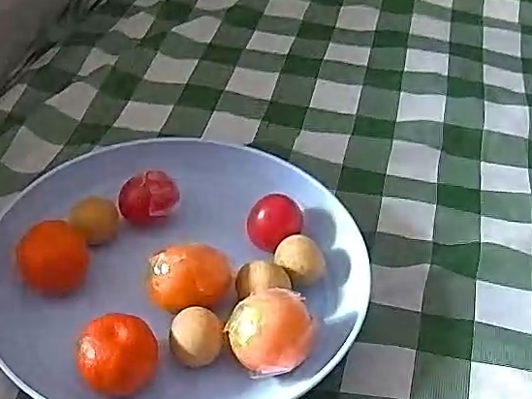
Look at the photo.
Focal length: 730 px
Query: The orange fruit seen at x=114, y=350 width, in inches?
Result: About 1.4 in across.
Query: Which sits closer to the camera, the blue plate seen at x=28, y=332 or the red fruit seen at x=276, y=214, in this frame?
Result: It's the blue plate.
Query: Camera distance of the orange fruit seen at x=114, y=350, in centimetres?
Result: I'd say 30.3 cm.
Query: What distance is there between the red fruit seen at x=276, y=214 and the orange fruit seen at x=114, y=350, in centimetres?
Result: Roughly 11.8 cm in a straight line.
